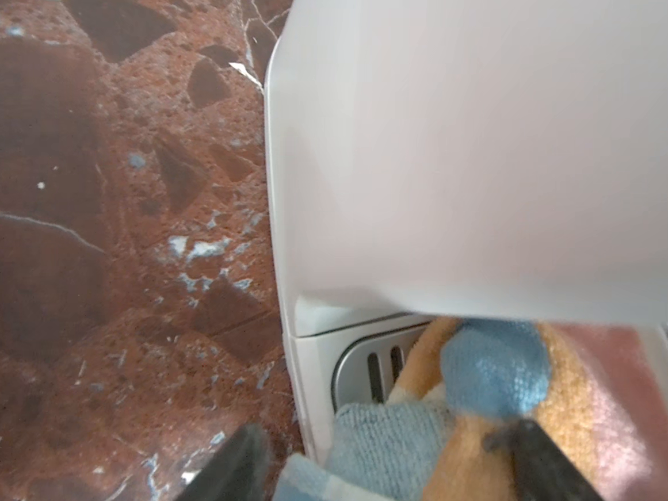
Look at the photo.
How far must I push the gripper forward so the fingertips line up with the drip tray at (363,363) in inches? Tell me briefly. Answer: About 2.0 in.
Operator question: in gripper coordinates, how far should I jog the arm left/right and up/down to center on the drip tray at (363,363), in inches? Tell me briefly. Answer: The gripper should go 0.4 in left and 1.1 in down.
